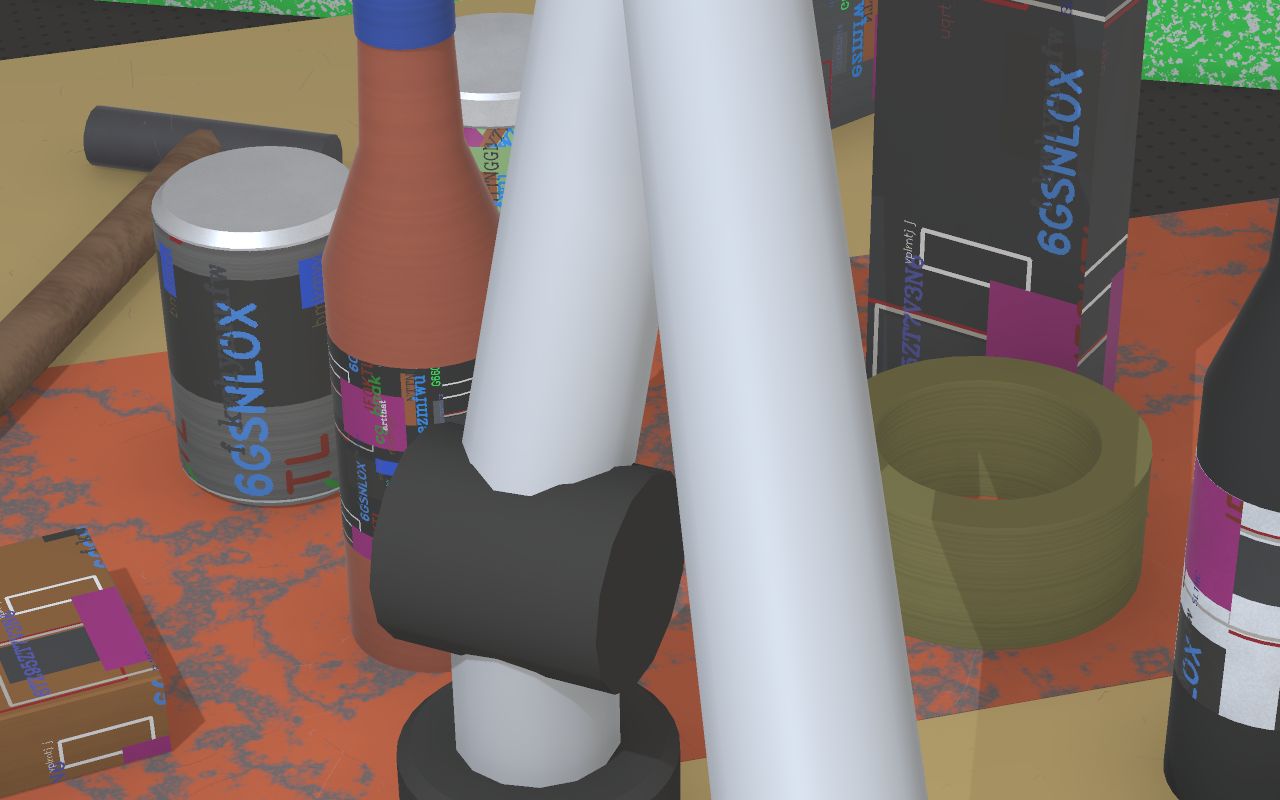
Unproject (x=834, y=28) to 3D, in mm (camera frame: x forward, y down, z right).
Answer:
(1237, -163, 85)

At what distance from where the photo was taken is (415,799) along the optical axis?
81.8 cm

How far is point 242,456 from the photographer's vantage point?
99.1 centimetres

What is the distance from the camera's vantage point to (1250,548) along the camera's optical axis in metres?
0.798

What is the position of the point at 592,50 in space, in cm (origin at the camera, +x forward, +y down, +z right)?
(76.3, -9.4, -1.3)

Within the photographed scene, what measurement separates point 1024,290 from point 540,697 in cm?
29.5

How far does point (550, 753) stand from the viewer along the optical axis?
0.808m

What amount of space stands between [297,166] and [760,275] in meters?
0.356

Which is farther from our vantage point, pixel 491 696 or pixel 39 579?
pixel 39 579

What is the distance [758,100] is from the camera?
69.3 centimetres

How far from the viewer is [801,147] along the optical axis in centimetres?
69.1

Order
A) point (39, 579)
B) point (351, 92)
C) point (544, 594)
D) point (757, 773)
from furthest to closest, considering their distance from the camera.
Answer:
point (351, 92), point (39, 579), point (544, 594), point (757, 773)

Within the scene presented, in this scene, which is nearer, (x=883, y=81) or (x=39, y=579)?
(x=39, y=579)

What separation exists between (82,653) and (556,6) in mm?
265

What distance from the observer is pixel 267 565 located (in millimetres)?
974

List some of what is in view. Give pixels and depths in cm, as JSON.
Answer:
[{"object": "hammer", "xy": [121, 228], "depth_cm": 113.7}]

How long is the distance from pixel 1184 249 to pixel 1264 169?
7.114ft

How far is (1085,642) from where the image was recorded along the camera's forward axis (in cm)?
93.0
